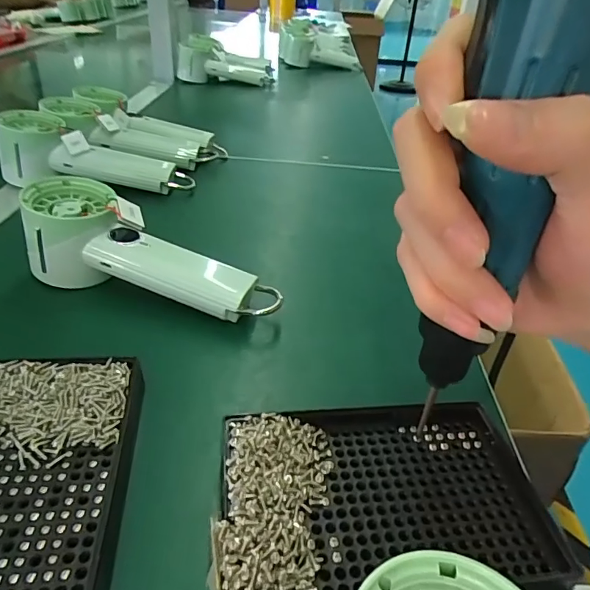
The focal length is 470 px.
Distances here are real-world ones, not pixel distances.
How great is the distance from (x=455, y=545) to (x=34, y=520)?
6.92 inches

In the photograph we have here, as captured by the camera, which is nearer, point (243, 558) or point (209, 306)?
point (243, 558)

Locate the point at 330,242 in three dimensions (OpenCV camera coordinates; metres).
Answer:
(0.033, -0.049, 0.435)

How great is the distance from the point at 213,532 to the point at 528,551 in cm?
13.2

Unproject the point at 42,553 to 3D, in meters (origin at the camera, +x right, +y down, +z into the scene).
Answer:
(-0.099, 0.102, 0.182)

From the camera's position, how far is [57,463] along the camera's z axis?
0.21 metres

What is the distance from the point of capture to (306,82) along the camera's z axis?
3.456 feet

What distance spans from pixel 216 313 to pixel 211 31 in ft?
7.24

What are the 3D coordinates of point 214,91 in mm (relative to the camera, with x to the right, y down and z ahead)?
(-158, -397, 911)

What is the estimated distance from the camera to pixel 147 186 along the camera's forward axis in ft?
1.60

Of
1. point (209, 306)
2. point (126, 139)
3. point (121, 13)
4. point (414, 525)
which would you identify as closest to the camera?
point (414, 525)

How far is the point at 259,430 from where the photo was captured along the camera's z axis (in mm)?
225

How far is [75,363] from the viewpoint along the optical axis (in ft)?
0.83

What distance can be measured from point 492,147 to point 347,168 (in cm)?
48.1

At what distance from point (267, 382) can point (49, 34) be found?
4.750 feet

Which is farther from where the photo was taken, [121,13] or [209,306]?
[121,13]

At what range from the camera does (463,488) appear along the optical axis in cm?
22.3

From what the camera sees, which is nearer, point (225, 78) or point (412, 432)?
point (412, 432)

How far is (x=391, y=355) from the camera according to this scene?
309mm

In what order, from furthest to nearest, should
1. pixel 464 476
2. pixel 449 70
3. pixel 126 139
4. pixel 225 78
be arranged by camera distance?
pixel 225 78 > pixel 126 139 > pixel 464 476 > pixel 449 70

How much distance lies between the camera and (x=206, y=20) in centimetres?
208.3

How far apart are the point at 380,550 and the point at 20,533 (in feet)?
0.48

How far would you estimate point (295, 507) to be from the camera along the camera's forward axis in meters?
0.20
